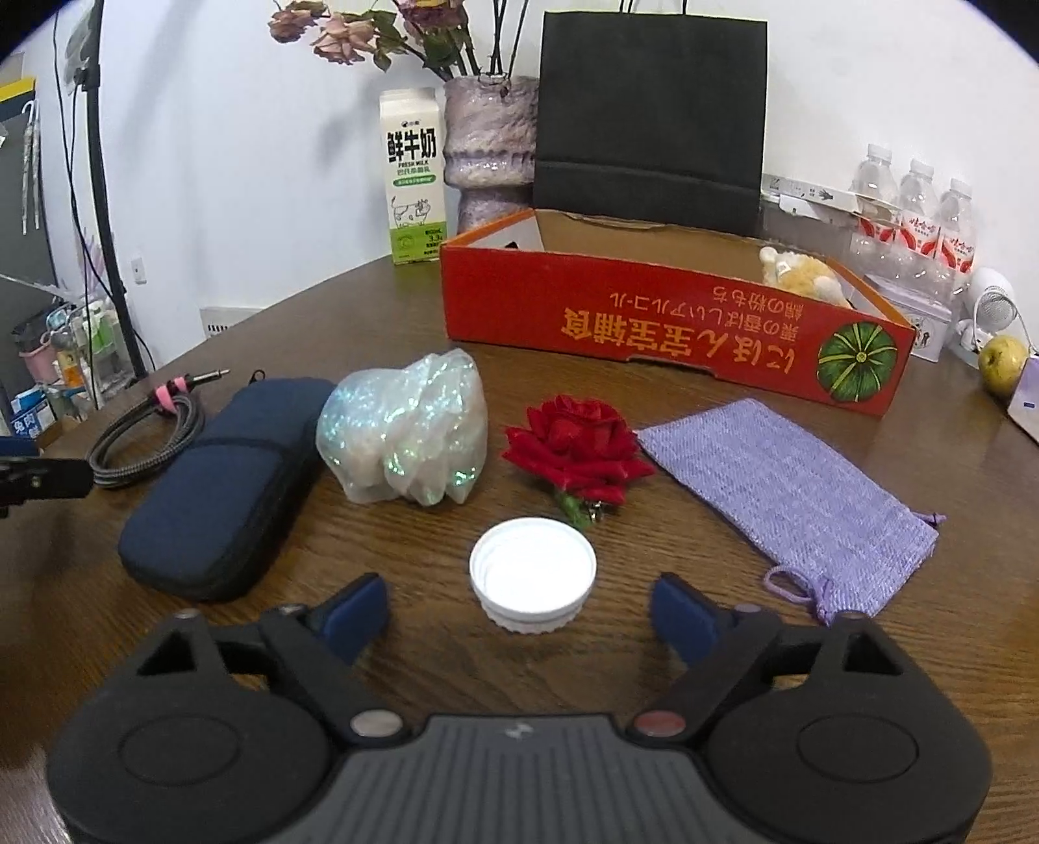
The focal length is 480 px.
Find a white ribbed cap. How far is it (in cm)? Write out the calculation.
Location: (533, 575)
Opposite edges: (469, 575), (596, 575)
Apparent span = 596 − 469 = 127 px
True span ≈ 4.1 cm
Distance = focal length × true span ÷ apparent span = 480 × 4.1 ÷ 127 = 15.5 cm
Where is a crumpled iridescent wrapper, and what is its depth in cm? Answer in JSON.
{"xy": [406, 435], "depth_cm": 16.7}
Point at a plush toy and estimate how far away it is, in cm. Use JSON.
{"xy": [802, 273], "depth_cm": 25.1}
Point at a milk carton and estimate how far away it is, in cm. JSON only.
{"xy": [413, 179], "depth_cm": 50.0}
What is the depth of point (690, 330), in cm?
28.5
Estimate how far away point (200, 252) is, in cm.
94.0
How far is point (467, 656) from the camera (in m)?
0.145
